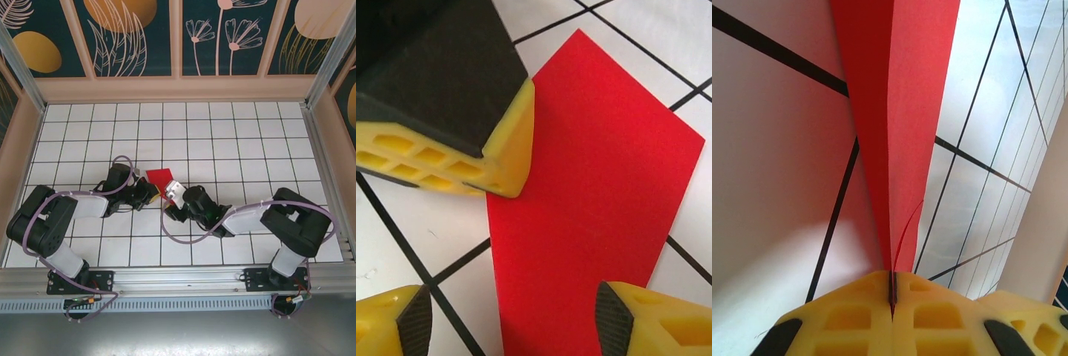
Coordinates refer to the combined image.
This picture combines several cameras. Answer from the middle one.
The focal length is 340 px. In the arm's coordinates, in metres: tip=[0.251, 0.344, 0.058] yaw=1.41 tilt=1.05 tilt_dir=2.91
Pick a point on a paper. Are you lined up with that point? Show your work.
Paper: pixel (593, 191)
Going straight down, the gripper lands at: (501, 330)
Gap right in the image ≈ 0.043 m
Gap up in the image ≈ 0.060 m
Image right, in the arm's axes = (cos(yaw), sin(yaw)) = (cos(1.41), sin(1.41)) = (0.160, 0.987)
Image up, in the arm's axes = (-sin(yaw), cos(yaw)) = (-0.987, 0.160)
Move = gap right * image right + gap up * image up = 0.043 * (0.160, 0.987) + 0.060 * (-0.987, 0.160) = (-0.052, 0.052) m
New position = tip + move = (0.251, 0.344) + (-0.052, 0.052) = (0.199, 0.396) m
Length of the move = sqrt((-0.052)^2 + 0.052^2) = 0.074 m
Lined up (within 0.02 m)? 0.074 >= 0.02, so no
